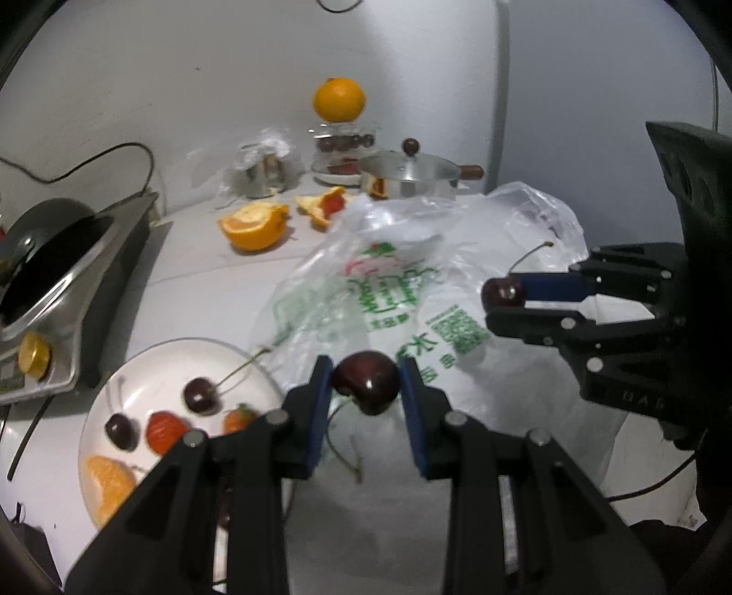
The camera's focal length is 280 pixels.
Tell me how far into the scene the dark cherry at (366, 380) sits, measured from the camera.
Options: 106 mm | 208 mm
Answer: 106 mm
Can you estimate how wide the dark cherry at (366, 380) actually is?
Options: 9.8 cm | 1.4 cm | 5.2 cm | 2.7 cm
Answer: 2.7 cm
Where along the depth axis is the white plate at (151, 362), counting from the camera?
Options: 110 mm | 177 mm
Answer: 177 mm
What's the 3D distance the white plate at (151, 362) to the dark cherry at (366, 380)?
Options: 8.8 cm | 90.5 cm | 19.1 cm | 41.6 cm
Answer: 19.1 cm
